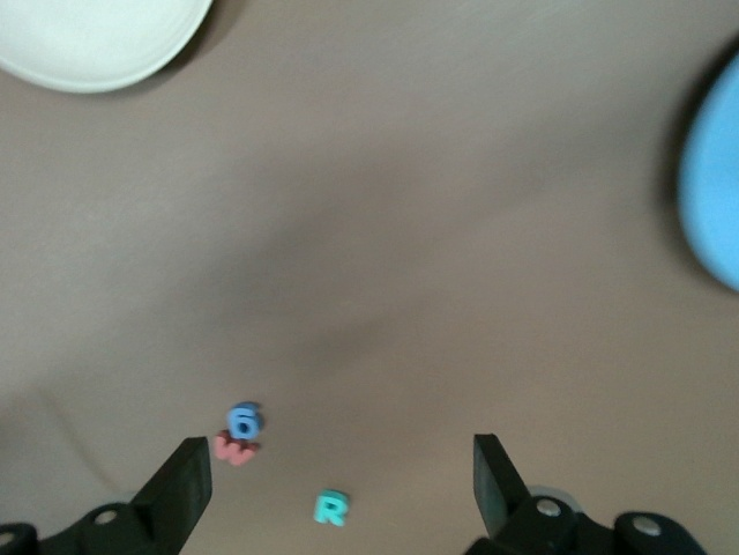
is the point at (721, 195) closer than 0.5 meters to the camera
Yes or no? Yes
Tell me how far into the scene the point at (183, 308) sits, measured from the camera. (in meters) About 0.351 meters
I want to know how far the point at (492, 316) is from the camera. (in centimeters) About 33.9 centimeters
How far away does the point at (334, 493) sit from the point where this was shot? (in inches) About 16.2 inches
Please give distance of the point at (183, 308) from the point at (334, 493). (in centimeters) About 21.8 centimeters
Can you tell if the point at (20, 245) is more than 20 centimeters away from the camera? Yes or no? Yes
